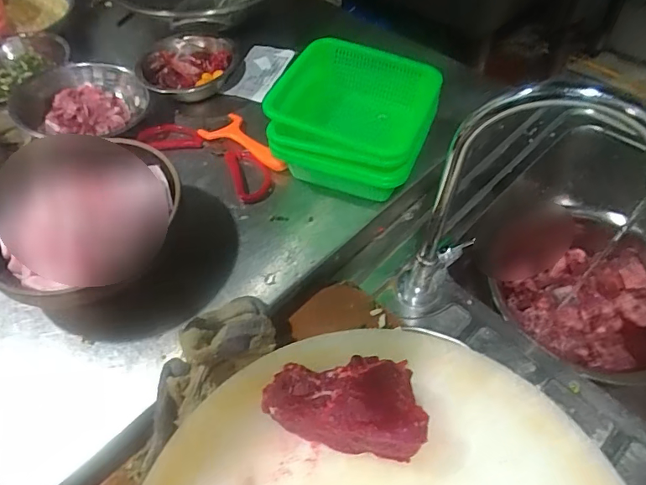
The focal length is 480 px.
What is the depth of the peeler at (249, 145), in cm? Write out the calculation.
Edges: (197, 129), (286, 169)
Physical size ≈ 13.6 cm
Size in the image = sqrt((286 - 197)^2 + (169 - 129)^2) = 98 px
Depth = focal length * physical size / size in the image = 480 * 13.6 / 98 = 66.6 cm
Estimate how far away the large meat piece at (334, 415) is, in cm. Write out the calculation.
Edges: (261, 395), (429, 419)
Physical size ≈ 14.5 cm
Size in the image = sqrt((429 - 261)^2 + (419 - 395)^2) = 170 px
Depth = focal length * physical size / size in the image = 480 * 14.5 / 170 = 40.9 cm
